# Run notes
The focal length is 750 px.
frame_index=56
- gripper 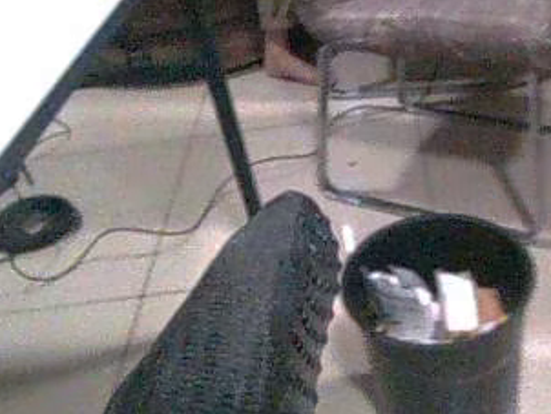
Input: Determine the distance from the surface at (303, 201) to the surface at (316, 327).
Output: 23 mm
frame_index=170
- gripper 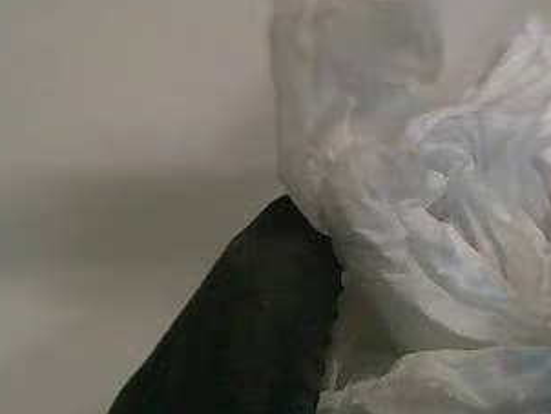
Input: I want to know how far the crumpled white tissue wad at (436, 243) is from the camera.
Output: 78 mm
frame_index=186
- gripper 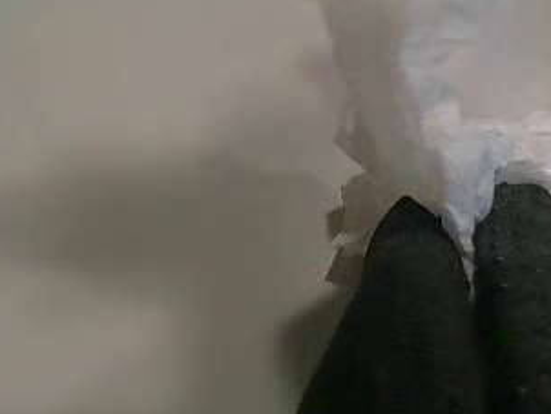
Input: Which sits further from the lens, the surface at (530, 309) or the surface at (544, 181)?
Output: The surface at (544, 181)
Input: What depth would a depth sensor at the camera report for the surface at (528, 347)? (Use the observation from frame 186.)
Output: 61 mm
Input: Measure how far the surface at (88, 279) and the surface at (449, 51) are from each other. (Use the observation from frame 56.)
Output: 776 mm
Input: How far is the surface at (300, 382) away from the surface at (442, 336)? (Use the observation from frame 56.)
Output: 902 mm
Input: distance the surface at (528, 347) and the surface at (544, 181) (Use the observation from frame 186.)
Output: 35 mm
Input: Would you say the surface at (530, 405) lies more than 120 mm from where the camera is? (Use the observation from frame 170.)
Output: No
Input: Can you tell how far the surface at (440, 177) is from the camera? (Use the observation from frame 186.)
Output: 83 mm
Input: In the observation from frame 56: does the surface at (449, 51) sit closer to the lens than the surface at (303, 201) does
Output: No
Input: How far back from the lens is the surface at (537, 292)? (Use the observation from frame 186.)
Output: 65 mm
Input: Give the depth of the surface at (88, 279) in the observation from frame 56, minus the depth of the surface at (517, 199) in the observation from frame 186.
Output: 1353 mm
